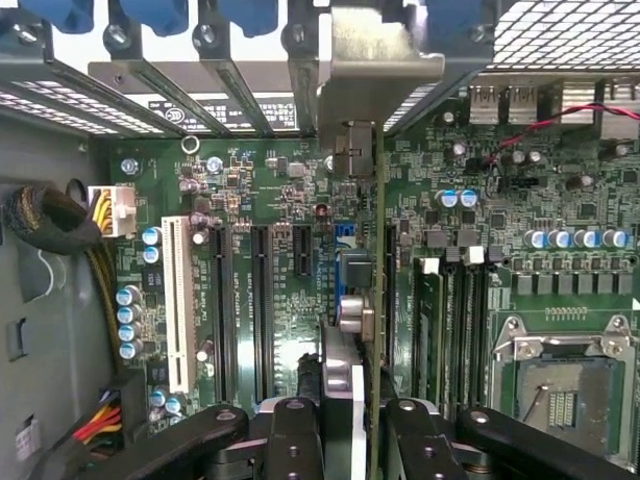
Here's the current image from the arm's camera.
Query: Of the two, point (213, 40) and the motherboard near (268, 260), which one is farther back?
Result: the motherboard near (268, 260)
Query: Estimate the distance between the camera and the blue retaining clips near (243, 7).
Result: about 8.4 centimeters
Query: Point (457, 469) and point (101, 446): how much farther off is the second one?
Result: about 10.3 centimeters
Query: Of point (220, 388) and point (338, 388), which has the smaller depth?
Result: point (338, 388)
Query: Report the depth value at point (121, 250).
Result: about 20.4 centimeters
